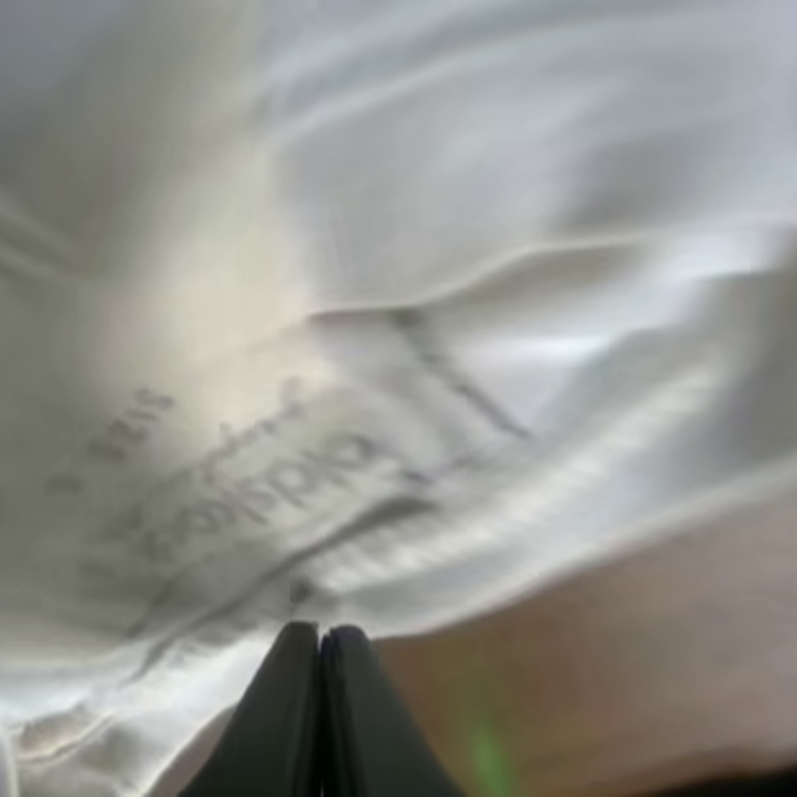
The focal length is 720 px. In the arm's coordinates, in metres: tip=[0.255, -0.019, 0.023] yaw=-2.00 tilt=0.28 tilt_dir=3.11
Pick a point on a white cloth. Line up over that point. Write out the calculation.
White cloth: pixel (410, 284)
Where the gripper would land: (294, 453)
Gap right in the picture ≈ 0.019 m
Gap up in the picture ≈ 0.031 m
Picture right, in the arm's axes = (cos(yaw), sin(yaw)) = (cos(-2.00), sin(-2.00)) = (-0.416, -0.909)
Picture up, in the arm's axes = (-sin(yaw), cos(yaw)) = (0.909, -0.416)
Move = gap right × picture right + gap up × picture up = 0.019 × (-0.416, -0.909) + 0.031 × (0.909, -0.416) = (0.020, -0.030) m
Target = tip + move = (0.255, -0.019) + (0.020, -0.030) = (0.275, -0.049) m
Distance to move = √(0.020² + (-0.030)²) = 0.036 m
Lined up already (within 0.02 m)? 0.036 ≥ 0.02, so no
